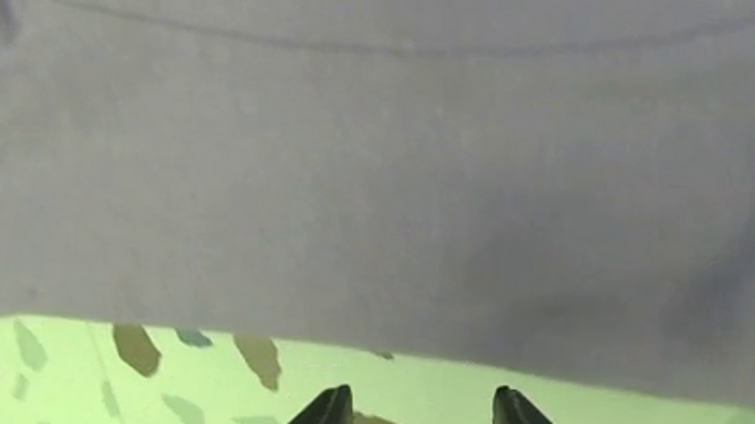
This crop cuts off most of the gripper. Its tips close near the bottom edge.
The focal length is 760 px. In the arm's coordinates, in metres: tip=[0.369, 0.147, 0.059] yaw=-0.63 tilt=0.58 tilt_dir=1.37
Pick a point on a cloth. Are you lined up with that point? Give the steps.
Cloth: pixel (644, 117)
Where the gripper would land: (472, 323)
Error right in the image ≈ 0.038 m
Error up in the image ≈ 0.053 m
Image right, in the arm's axes = (cos(yaw), sin(yaw)) = (cos(-0.63), sin(-0.63)) = (0.808, -0.589)
Image up, in the arm's axes = (-sin(yaw), cos(yaw)) = (0.589, 0.808)
Move = error right × image right + error up × image up = 0.038 × (0.808, -0.589) + 0.053 × (0.589, 0.808) = (0.062, 0.020) m
New position = tip + move = (0.369, 0.147) + (0.062, 0.020) = (0.431, 0.167) m
Length of the move = √(0.062² + 0.020²) = 0.065 m
Lined up (within 0.02 m)? 0.065 ≥ 0.02, so no
